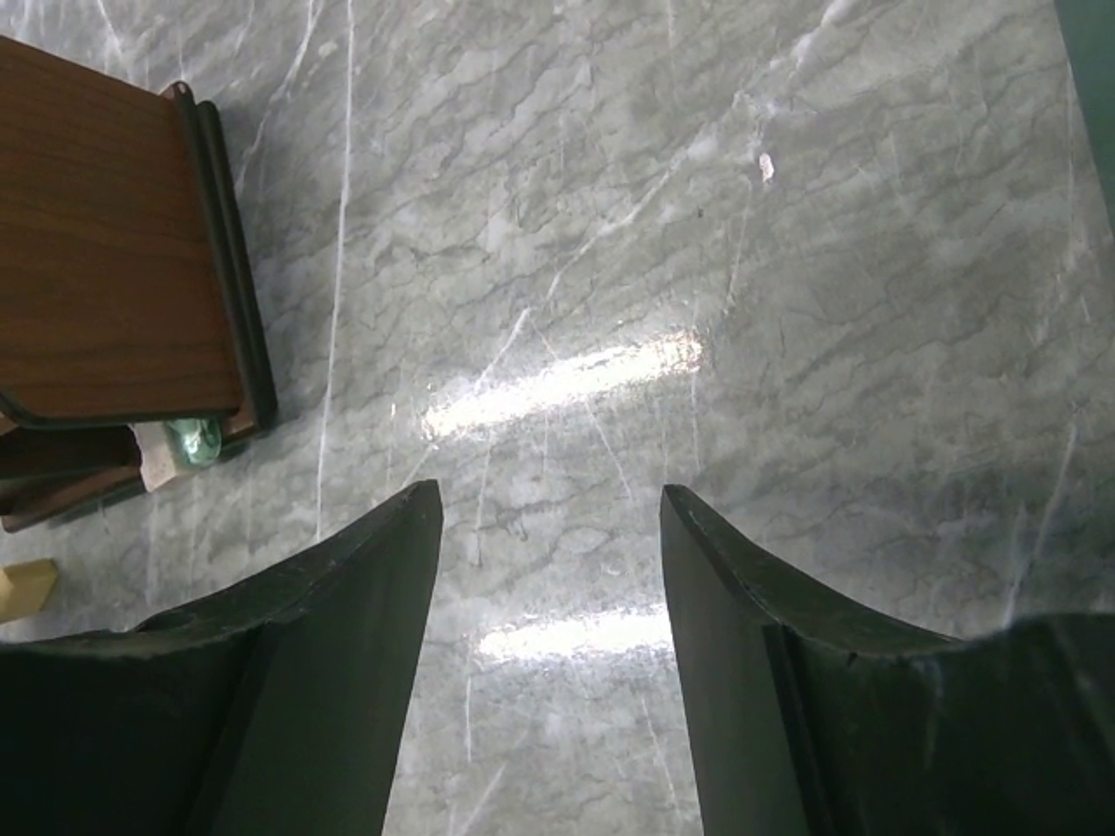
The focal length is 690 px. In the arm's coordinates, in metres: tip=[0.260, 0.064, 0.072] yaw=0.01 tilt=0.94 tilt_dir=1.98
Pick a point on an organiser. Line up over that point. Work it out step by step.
Organiser: pixel (105, 262)
Where the gripper would land: (655, 469)
Error right in the picture ≈ -0.172 m
Error up in the picture ≈ 0.067 m
Picture right, in the arm's axes = (cos(yaw), sin(yaw)) = (cos(0.01), sin(0.01)) = (1.000, 0.010)
Picture up, in the arm's axes = (-sin(yaw), cos(yaw)) = (-0.010, 1.000)
Move = error right · picture right + error up · picture up = -0.172 · (1.000, 0.010) + 0.067 · (-0.010, 1.000) = (-0.173, 0.065) m
Goal = tip + move = (0.260, 0.064) + (-0.173, 0.065) = (0.087, 0.129) m
Distance to move = √((-0.173)² + 0.065²) = 0.185 m
Already lined up (within 0.02 m)? 0.185 ≥ 0.02, so no
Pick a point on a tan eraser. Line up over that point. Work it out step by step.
Tan eraser: pixel (27, 589)
Where the gripper would land: (655, 469)
Error right in the picture ≈ -0.338 m
Error up in the picture ≈ -0.080 m
Picture right, in the arm's axes = (cos(yaw), sin(yaw)) = (cos(0.01), sin(0.01)) = (1.000, 0.010)
Picture up, in the arm's axes = (-sin(yaw), cos(yaw)) = (-0.010, 1.000)
Move = error right · picture right + error up · picture up = -0.338 · (1.000, 0.010) + (-0.080) · (-0.010, 1.000) = (-0.337, -0.083) m
Goal = tip + move = (0.260, 0.064) + (-0.337, -0.083) = (-0.077, -0.019) m
Distance to move = √((-0.337)² + (-0.083)²) = 0.347 m
Already lined up (within 0.02 m)? 0.347 ≥ 0.02, so no
